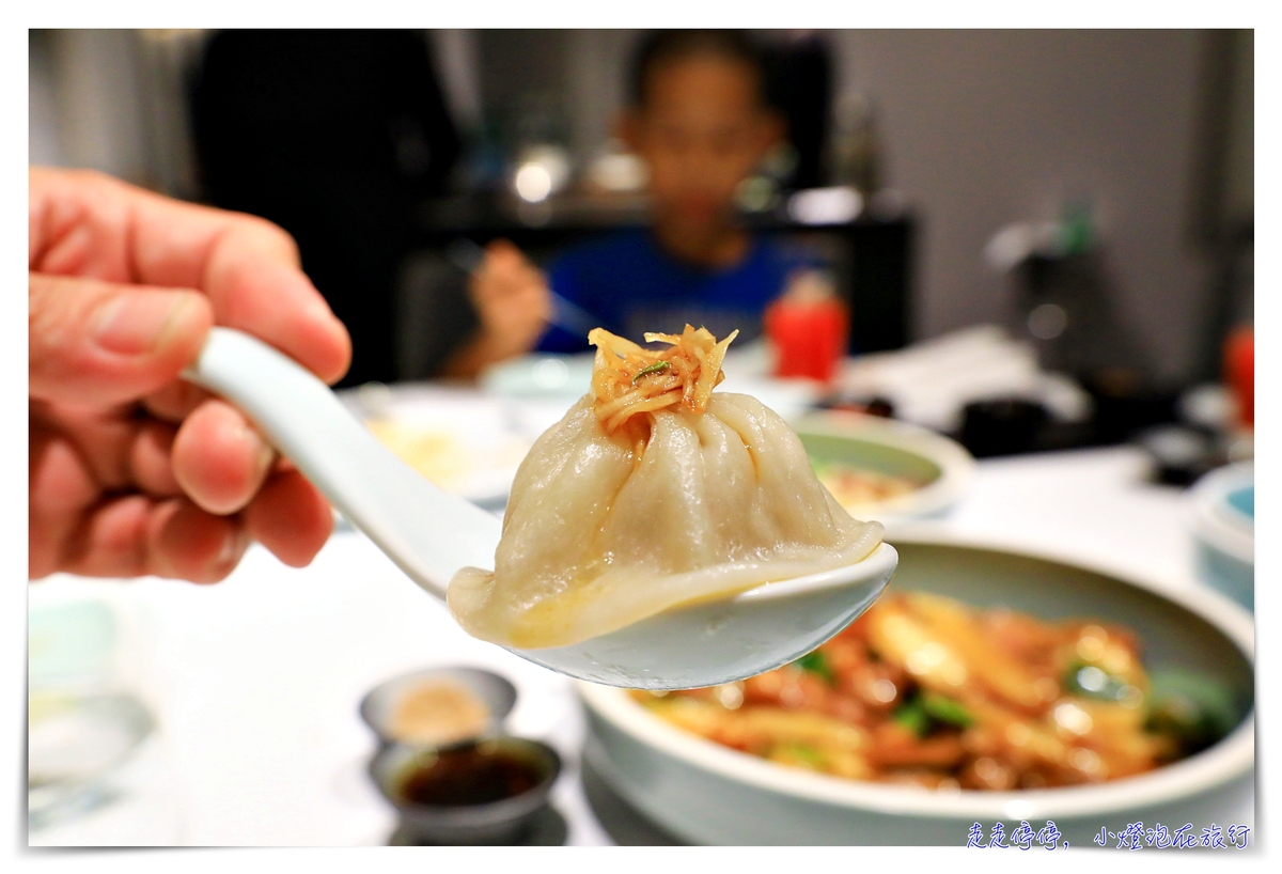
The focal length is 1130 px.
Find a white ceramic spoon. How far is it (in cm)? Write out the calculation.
Location: (475, 533)
Edges: (184, 374), (794, 656)
Span in pixels = √((794 - 184)² + (656 - 374)²) = 672 px
Real span ≈ 13.2 cm
Depth = focal length × real span / span in pixels = 1130 × 13.2 / 672 = 22.2 cm
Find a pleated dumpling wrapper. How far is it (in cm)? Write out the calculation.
Location: (652, 502)
Edges: (448, 595), (797, 441)
Span in pixels = √((797 - 448)² + (595 - 441)²) = 381 px
Real span ≈ 6.4 cm
Depth = focal length × real span / span in pixels = 1130 × 6.4 / 381 = 19.0 cm
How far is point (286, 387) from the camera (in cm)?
24.2
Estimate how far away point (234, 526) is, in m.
0.289
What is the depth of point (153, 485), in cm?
30.5
